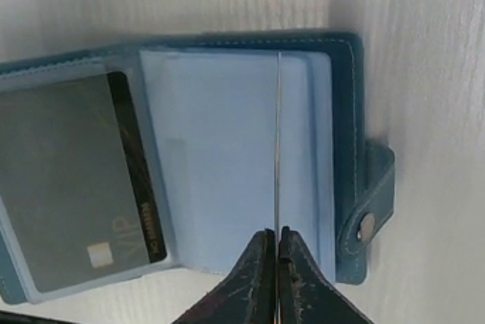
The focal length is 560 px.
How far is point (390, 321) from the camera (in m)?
0.247
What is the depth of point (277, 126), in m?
0.202
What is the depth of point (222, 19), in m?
0.197
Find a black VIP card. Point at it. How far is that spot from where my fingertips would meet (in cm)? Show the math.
Where the fingertips would meet: at (278, 241), depth: about 14.9 cm
Black VIP card: at (61, 143), depth: about 20.4 cm
Forward = object depth - fingertip depth = 20.4 - 14.9 = 5.5 cm
Right of the fingertips: about -8.2 cm
Down from the fingertips: about -2.8 cm
Straight-line distance = sqrt(forward^2 + right^2 + down^2) = sqrt(5.5^2 + (-8.2)^2 + (-2.8)^2) = 10.3 cm
